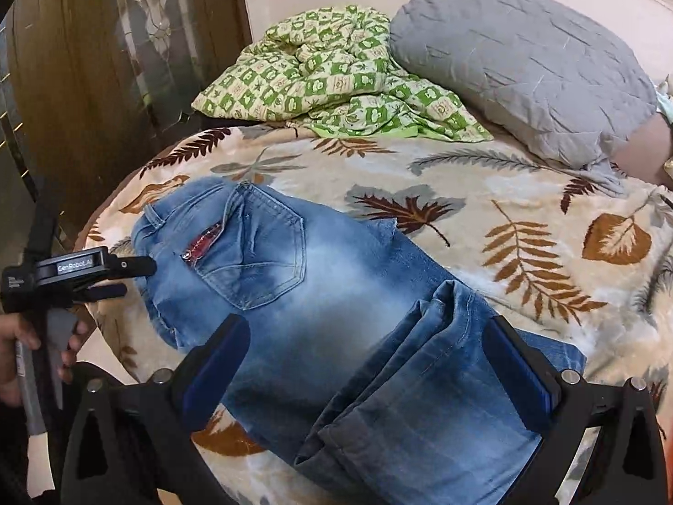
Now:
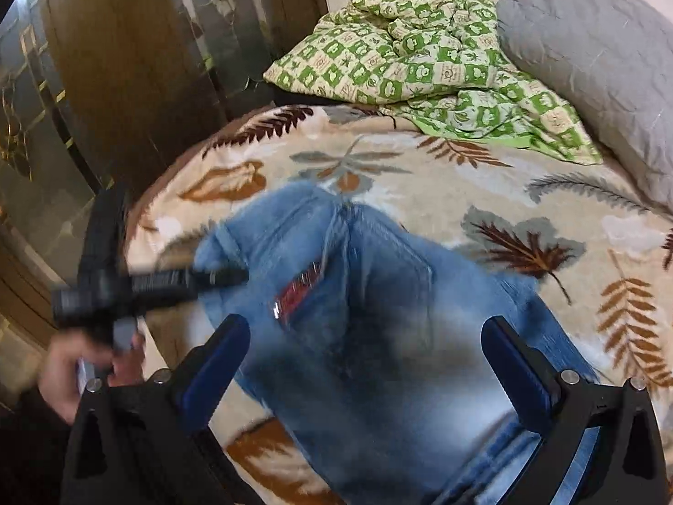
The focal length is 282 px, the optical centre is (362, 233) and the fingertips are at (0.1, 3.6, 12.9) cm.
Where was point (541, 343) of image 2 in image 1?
[397, 259]
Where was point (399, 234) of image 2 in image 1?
[279, 198]
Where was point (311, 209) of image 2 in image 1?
[219, 189]
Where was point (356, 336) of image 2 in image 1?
[248, 276]
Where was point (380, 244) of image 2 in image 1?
[265, 206]
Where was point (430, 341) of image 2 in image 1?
[305, 273]
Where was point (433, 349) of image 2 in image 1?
[307, 279]
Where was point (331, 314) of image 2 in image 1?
[229, 259]
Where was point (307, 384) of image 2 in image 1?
[210, 313]
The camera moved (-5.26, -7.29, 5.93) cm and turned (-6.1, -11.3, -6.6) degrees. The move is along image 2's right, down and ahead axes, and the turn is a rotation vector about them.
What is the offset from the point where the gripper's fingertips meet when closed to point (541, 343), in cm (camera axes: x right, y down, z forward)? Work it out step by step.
In image 1: (397, 259)
Lens distortion: too large to triangulate
Estimated depth ~ 16.1 cm
Right of the camera ~ 12.8 cm
Down from the camera ~ 7.9 cm
From the fingertips = (right, down, depth) - fingertips = (12.8, 7.9, 16.1) - (0.1, 3.6, 12.9) = (12.7, 4.3, 3.2) cm
If I closed now, would that point be between the fingertips? no
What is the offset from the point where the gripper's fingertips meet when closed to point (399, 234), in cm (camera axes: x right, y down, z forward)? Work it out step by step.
In image 1: (279, 198)
Lens distortion: small
With the camera's turn undone = (279, 198) rotated by (6.1, 11.3, 6.6) degrees = (342, 163)
Shift in y = 163 - 234 = -71 px
Pixels from centre = 163 - 233 = -70 px
Depth = (focal length * move down - pixels from centre * move ahead) / shift = (282 * (-7.29) - (-70) * 5.93) / (-71) = (-2055.78 - (-415.1)) / (-71) = -1640.68 / (-71) = 23.1 cm
Right of the camera = (x - centre x) * depth / focal length = (399 - 362) * 23.1 / 282 = 3.0 cm
Down from the camera = (y - centre y) * depth / focal length = (234 - 233) * 23.1 / 282 = 0.1 cm
From the fingertips = (right, down, depth) - fingertips = (3.0, 0.1, 23.1) - (0.1, 3.6, 12.9) = (2.9, -3.5, 10.2) cm
If I closed now, would that point be between the fingertips? no
